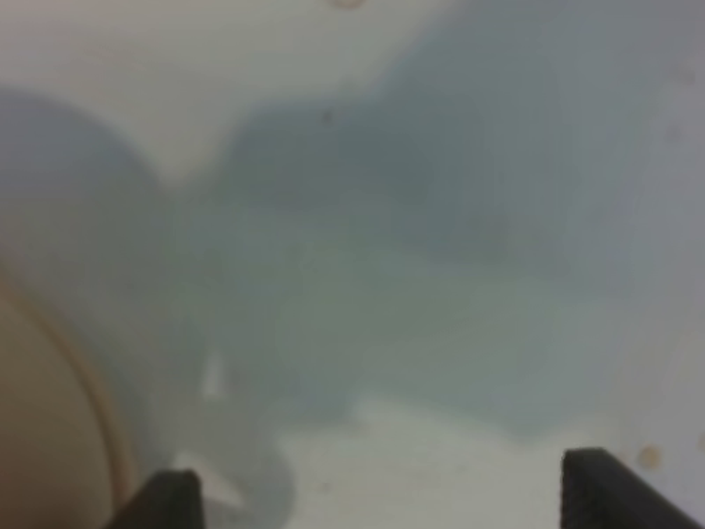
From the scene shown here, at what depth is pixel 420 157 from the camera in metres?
0.17

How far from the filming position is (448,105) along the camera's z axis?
0.17m

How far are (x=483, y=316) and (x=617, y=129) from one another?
0.04 metres

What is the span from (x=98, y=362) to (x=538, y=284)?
0.09 meters

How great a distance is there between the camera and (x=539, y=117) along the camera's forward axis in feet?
0.55

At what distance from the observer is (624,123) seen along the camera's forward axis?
170mm

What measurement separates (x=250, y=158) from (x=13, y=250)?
0.05 metres

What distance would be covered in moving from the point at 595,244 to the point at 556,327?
18 mm

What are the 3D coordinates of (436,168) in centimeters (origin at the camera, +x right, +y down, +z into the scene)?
(1.6, -1.9, 16.7)

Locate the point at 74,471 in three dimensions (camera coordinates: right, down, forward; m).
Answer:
(-0.051, 0.038, 0.157)

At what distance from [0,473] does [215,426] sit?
0.04m

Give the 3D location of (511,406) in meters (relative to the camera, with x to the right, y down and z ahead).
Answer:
(0.032, 0.029, 0.171)

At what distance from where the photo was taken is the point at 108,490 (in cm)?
16.0

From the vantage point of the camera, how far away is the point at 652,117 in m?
0.17

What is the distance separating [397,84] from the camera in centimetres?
16.6

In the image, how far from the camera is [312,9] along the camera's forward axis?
16.4cm

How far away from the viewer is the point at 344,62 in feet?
0.54

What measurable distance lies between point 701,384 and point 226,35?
11.7 centimetres
